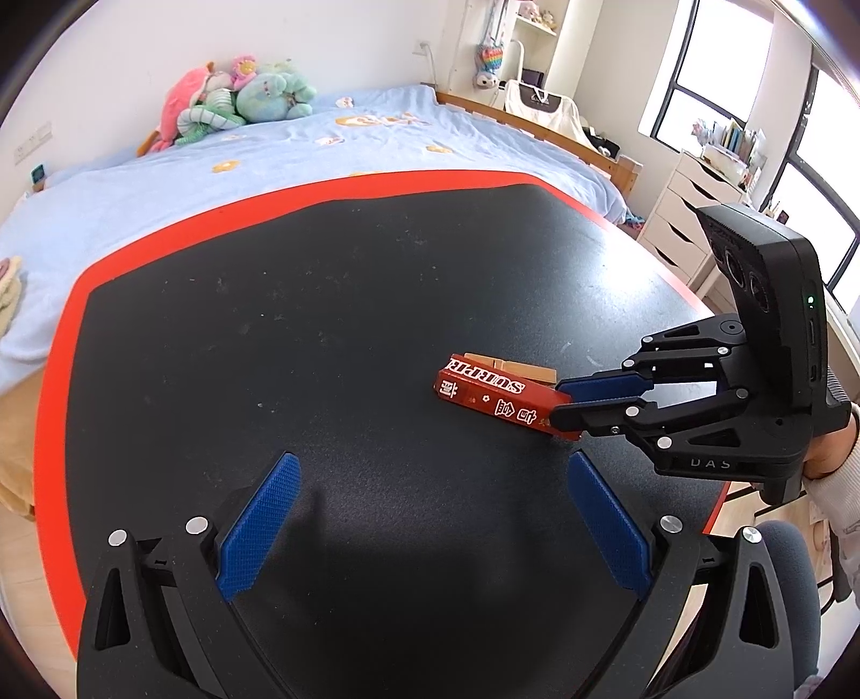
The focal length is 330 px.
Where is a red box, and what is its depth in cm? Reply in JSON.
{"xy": [521, 401], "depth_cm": 18.2}
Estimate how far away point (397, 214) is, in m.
0.322
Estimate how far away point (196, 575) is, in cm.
4.6
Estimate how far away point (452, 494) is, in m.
0.158
